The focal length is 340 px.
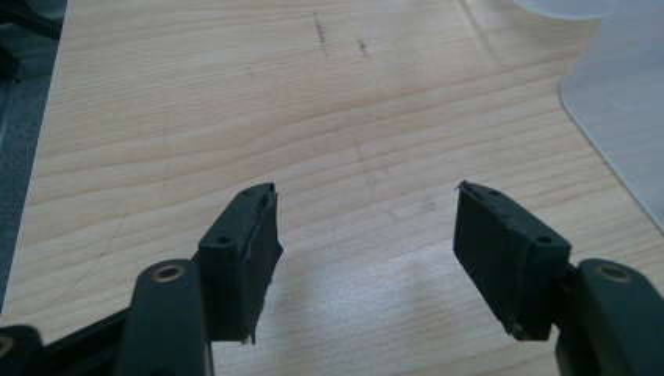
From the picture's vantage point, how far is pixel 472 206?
91 mm

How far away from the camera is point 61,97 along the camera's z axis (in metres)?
0.180

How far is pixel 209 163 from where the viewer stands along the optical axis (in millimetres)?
157

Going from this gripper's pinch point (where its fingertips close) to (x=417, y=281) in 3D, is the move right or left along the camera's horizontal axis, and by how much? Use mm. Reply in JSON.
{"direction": "right", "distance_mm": 22}

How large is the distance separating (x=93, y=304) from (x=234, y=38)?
155 millimetres

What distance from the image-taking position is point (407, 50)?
0.191m

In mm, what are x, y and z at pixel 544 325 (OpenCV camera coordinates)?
(46, 30, 73)

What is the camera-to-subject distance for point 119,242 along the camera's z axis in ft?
0.456

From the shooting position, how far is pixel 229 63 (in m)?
0.190

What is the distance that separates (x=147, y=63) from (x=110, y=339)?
0.174m

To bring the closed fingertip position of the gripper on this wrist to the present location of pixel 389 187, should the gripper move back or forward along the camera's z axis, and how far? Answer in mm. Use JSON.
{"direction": "forward", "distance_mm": 34}

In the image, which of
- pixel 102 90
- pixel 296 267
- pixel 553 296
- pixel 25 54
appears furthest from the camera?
pixel 25 54

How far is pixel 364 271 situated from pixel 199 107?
11.8cm

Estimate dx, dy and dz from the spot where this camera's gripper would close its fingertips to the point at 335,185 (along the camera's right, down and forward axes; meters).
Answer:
(-0.008, -0.009, 0.036)

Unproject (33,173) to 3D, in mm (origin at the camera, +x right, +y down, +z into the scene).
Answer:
(-138, -7, 156)

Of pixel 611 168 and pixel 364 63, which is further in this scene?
pixel 364 63

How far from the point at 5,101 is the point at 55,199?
4.479 ft

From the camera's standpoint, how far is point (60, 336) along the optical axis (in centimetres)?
12.2

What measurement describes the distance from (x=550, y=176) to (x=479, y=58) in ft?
0.254

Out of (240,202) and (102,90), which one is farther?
(102,90)

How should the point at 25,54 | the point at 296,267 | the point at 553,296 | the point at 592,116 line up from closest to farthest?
the point at 553,296, the point at 296,267, the point at 592,116, the point at 25,54

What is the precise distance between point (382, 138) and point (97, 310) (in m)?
0.136

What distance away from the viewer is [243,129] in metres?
0.166

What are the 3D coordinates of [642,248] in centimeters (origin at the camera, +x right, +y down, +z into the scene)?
(12.1, 2.3, 13.1)

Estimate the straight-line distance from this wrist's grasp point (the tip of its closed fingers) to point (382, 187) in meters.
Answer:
0.038

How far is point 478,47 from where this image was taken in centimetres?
19.1

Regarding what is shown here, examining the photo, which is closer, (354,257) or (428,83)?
(354,257)
